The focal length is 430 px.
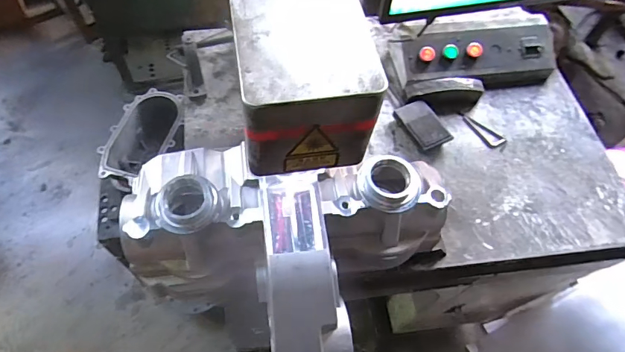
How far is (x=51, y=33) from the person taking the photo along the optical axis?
2.04m

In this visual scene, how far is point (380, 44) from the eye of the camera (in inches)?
38.54

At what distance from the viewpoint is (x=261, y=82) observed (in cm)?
28.5

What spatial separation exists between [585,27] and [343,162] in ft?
8.66

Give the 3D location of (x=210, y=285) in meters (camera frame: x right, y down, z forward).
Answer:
(-0.157, 0.167, 0.651)

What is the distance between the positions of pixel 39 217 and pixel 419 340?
144.6 cm

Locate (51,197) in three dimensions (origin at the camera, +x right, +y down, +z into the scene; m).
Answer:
(-1.017, 0.083, 1.605)

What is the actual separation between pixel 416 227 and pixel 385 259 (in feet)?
0.23

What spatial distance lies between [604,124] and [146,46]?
2206 millimetres

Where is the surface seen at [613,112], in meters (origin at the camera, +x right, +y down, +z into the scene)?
(1.452, -0.311, 2.184)

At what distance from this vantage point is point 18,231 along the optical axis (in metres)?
1.54

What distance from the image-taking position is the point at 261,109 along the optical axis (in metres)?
0.28

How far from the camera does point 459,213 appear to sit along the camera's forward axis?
2.557ft

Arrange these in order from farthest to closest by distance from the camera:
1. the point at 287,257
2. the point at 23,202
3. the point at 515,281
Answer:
the point at 23,202 → the point at 515,281 → the point at 287,257

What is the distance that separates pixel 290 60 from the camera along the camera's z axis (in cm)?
29.8

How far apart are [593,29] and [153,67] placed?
2.30 metres

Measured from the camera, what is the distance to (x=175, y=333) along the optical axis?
4.539 ft

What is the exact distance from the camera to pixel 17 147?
1.70 metres

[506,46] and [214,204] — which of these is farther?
[506,46]

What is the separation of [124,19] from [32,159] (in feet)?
2.27

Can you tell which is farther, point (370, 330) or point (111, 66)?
point (111, 66)

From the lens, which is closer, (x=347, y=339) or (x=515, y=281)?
(x=347, y=339)

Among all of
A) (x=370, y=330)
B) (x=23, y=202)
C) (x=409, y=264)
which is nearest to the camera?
(x=409, y=264)
